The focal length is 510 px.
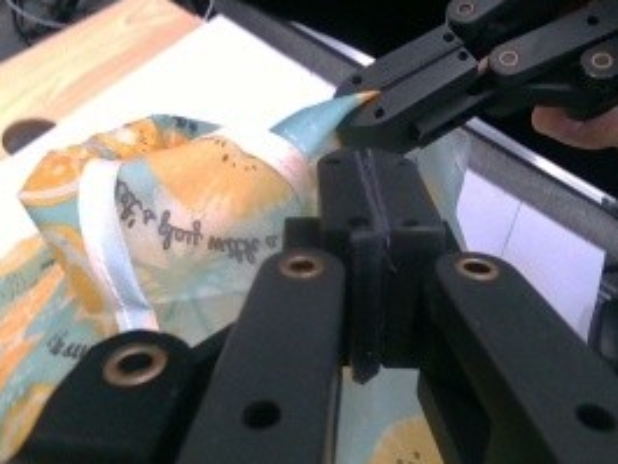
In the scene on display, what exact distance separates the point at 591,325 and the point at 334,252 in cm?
47.2

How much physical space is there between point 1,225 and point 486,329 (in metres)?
0.385

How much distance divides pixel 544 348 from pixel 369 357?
0.035 meters

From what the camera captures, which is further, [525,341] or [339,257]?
[339,257]

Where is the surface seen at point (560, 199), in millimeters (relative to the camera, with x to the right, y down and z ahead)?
(753, -97, 1484)

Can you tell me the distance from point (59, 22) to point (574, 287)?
143.3 centimetres

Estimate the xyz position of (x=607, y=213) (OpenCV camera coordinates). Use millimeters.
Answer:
(917, -57, 1516)

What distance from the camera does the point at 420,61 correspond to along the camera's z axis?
0.149 metres

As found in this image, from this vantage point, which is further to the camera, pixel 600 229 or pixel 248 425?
pixel 600 229

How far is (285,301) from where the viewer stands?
73mm

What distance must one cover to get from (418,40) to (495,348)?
0.118m

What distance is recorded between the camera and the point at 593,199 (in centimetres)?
152.2

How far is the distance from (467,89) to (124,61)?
1.523 ft

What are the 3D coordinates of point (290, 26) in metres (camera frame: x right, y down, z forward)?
(-0.057, -0.652, 1.621)

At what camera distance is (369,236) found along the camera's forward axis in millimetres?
85

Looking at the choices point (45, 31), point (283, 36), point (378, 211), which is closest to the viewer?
point (378, 211)

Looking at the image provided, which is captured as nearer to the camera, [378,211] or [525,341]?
[525,341]

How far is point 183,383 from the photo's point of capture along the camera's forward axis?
6.2cm

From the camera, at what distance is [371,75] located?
15.5 centimetres

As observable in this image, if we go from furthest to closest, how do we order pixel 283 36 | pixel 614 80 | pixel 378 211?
pixel 283 36 > pixel 614 80 > pixel 378 211

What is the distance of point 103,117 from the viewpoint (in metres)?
0.450

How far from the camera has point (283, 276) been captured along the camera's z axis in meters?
0.079

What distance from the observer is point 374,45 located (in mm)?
1502
